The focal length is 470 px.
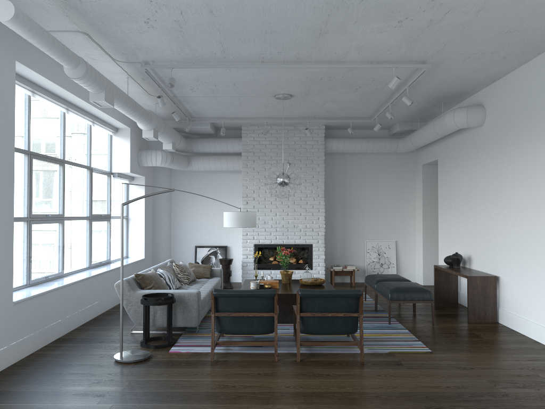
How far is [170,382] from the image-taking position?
403 cm

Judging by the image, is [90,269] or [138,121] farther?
[90,269]

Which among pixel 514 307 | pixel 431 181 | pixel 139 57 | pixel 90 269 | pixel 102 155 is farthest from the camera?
pixel 102 155

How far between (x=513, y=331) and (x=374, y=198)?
4598mm

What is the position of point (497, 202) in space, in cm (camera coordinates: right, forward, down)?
(301, 632, -2)

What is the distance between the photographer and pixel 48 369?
4357 mm

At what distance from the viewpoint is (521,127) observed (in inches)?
224

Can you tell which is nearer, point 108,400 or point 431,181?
point 108,400

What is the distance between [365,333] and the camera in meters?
5.66

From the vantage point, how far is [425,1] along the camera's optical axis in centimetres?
398

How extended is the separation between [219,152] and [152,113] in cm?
273

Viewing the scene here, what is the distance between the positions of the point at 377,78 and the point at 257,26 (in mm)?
2271

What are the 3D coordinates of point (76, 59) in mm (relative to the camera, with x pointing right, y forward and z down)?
(-1827, 4409, -1355)

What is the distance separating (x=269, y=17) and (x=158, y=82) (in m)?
2.58

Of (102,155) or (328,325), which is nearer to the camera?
(328,325)

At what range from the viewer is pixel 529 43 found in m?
4.95

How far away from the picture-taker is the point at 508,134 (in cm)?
603

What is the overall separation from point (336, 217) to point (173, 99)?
4.43 m

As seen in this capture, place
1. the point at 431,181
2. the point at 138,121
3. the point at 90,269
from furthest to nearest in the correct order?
the point at 431,181 > the point at 90,269 > the point at 138,121

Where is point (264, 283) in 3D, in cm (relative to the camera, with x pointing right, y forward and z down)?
(-11, 654, 110)

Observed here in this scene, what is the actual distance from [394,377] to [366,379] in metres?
0.26

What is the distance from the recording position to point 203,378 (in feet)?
13.5

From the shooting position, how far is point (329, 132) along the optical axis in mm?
10022
